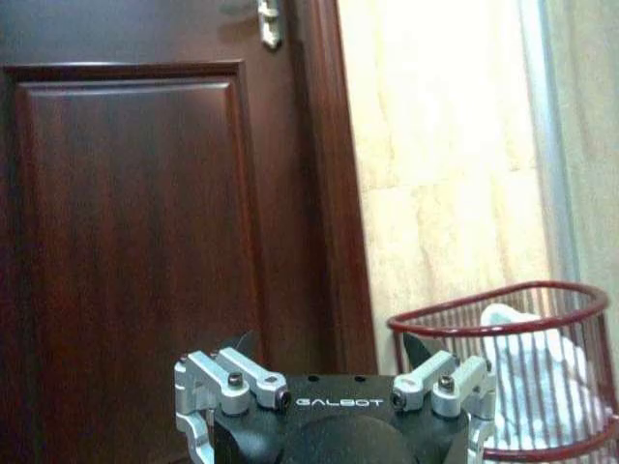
<question>Need depth of pixel [324, 142] from the camera. [centimetres]</question>
<answer>61.8 centimetres</answer>
<question>Measure how far pixel [135, 240] and pixel [41, 291] are from each other. [centimetres]</question>
<answer>17.3 centimetres</answer>
<question>Can you tell how far pixel [41, 291] is from the camera? [centimetres]</question>
<answer>58.1 centimetres</answer>
